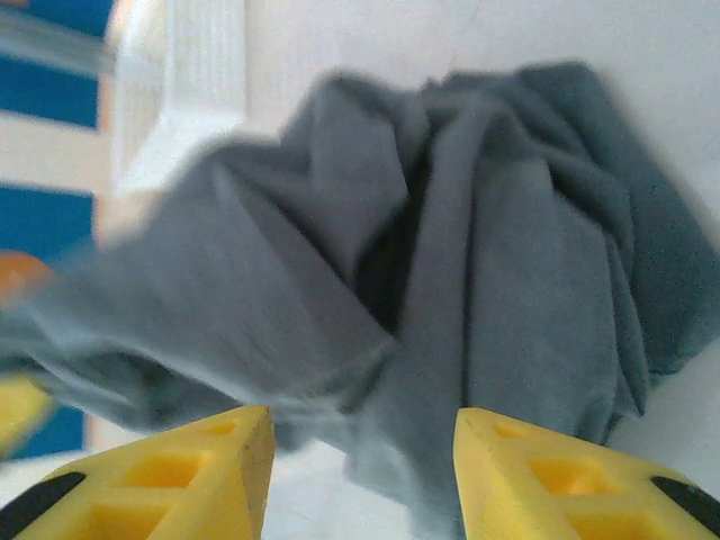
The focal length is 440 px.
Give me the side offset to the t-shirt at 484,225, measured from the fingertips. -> Right: 40 millimeters.
